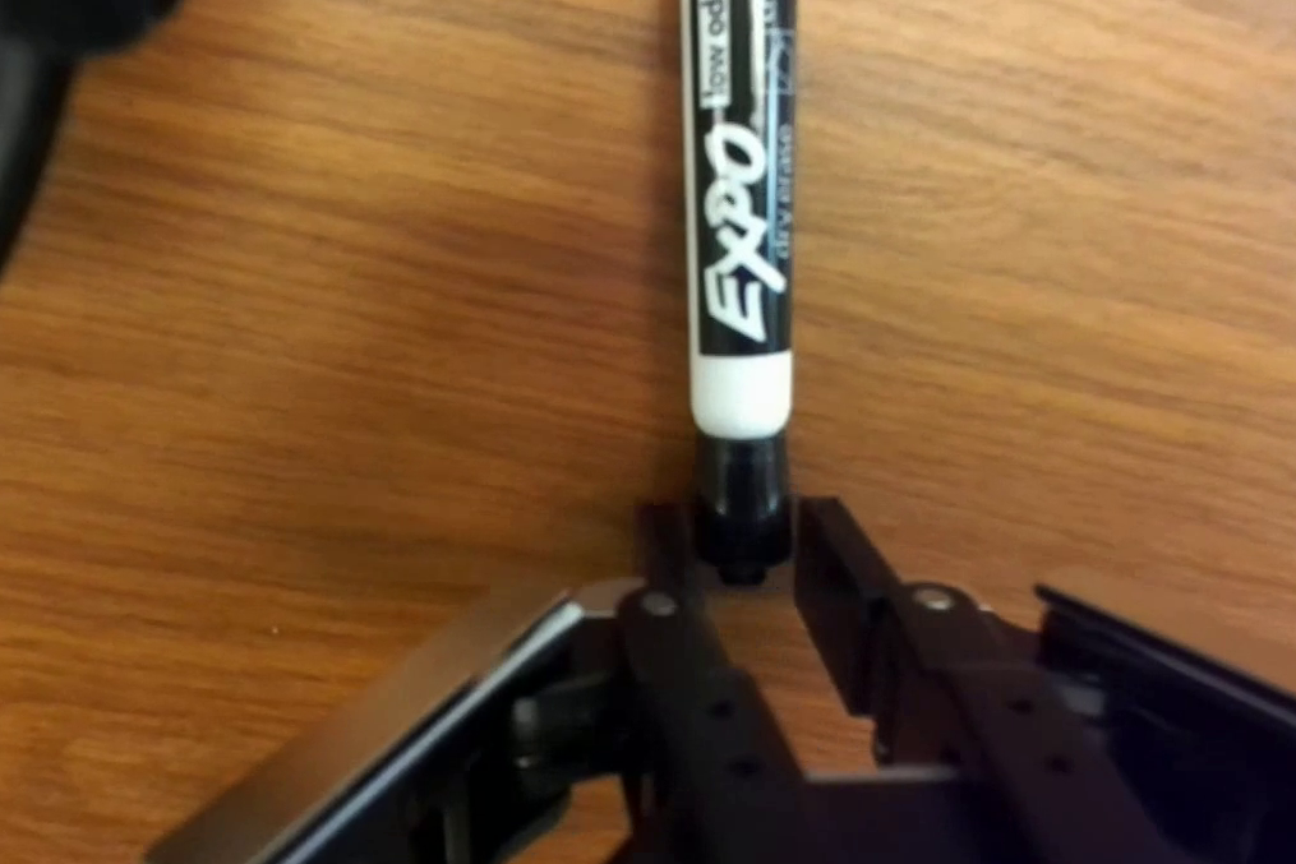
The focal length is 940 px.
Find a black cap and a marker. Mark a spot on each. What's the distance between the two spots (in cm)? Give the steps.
Black cap: pixel (742, 475), depth ≈ 16.1 cm
Marker: pixel (748, 207), depth ≈ 14.7 cm
Difference across the image ≈ 4.3 cm
Depth difference = 16.1 - 14.7 = 1.4 cm
Total distance = √(difference across the image² + depth difference²) = √(4.3² + 1.4²) = 4.5 cm
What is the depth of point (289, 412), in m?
0.174
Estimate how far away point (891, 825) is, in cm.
8.5
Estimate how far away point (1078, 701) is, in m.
0.119
